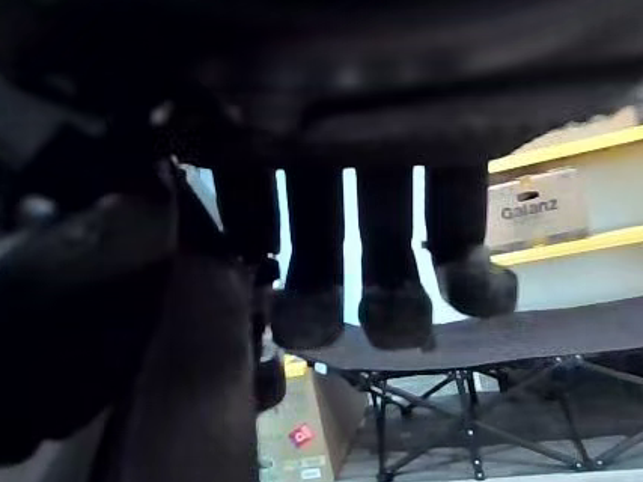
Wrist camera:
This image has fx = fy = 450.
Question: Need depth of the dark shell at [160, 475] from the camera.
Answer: 48 mm

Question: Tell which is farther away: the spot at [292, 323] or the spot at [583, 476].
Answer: the spot at [583, 476]

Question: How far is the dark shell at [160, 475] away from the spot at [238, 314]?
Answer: 20 mm

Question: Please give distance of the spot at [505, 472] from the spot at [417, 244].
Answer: 1733 mm

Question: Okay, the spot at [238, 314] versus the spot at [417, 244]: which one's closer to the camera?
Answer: the spot at [238, 314]

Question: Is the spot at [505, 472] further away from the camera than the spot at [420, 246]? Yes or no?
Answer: yes

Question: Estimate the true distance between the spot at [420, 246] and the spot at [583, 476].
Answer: 1719 mm

